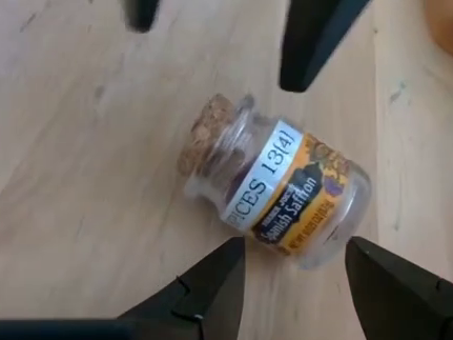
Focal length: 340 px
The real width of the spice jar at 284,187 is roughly 3.6 cm.
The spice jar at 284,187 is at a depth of 10.0 cm.
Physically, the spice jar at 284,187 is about 6.0 cm in length.
